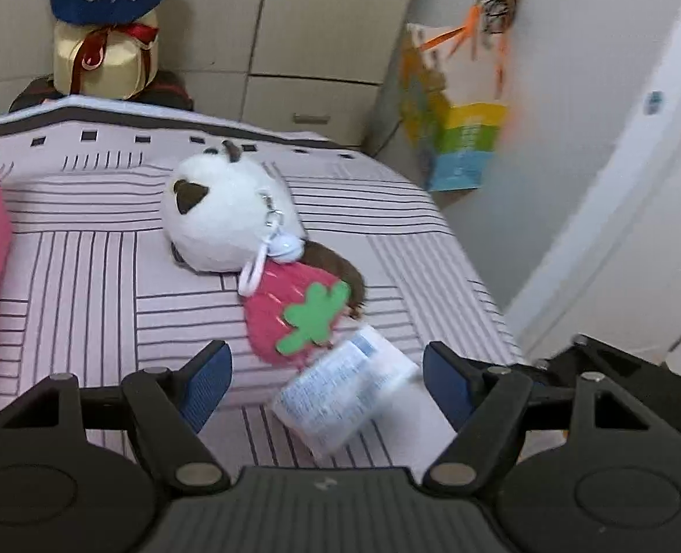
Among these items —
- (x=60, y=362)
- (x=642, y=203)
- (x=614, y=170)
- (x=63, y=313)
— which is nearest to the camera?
(x=60, y=362)

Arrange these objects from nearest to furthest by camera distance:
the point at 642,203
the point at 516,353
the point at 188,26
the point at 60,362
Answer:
the point at 60,362, the point at 516,353, the point at 642,203, the point at 188,26

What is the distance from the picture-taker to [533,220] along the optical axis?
61.8 centimetres

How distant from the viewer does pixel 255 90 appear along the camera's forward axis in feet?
2.992

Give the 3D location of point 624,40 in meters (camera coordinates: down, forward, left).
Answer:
(-0.299, 0.414, -0.378)

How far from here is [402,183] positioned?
0.427 metres

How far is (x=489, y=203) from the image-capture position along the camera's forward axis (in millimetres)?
710

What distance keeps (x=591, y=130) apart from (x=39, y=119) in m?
0.666

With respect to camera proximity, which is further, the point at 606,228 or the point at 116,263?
the point at 606,228

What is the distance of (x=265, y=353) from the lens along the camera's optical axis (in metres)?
0.232

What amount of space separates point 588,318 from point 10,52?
129.1 cm

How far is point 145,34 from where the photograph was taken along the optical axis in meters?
0.559

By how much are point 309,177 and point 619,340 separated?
915 mm

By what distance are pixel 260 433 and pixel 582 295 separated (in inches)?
26.64

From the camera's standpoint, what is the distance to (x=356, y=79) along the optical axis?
0.981m

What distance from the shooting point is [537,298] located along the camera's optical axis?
2.207 feet

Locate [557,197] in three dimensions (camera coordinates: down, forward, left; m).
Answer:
(-0.110, 0.568, -0.316)

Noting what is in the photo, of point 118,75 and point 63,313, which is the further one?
point 118,75

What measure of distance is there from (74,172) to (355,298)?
24.7 cm

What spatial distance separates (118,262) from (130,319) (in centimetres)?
4.6

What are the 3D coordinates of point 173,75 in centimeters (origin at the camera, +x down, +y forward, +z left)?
(-40.4, 76.2, 33.6)

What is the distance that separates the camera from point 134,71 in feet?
1.948
